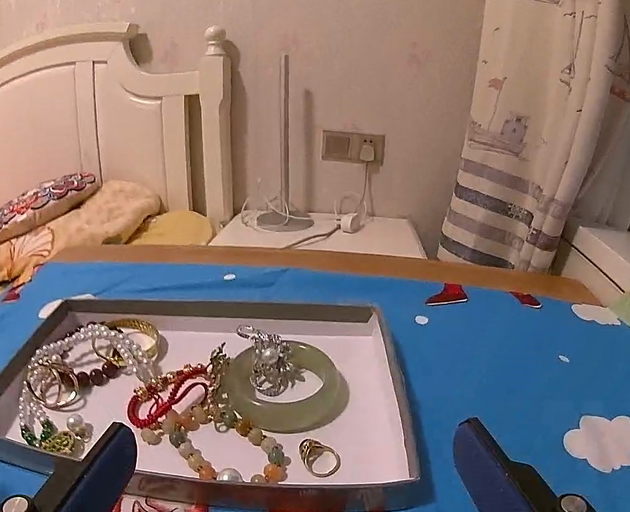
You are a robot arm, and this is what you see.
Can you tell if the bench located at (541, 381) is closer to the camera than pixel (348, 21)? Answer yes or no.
Yes

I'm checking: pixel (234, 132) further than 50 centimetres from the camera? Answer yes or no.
Yes

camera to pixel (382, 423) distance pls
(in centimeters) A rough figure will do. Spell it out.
Twenty-three centimetres

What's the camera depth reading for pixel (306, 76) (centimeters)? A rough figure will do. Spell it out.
One hundred centimetres

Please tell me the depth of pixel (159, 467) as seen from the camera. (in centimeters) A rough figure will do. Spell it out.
Nineteen centimetres

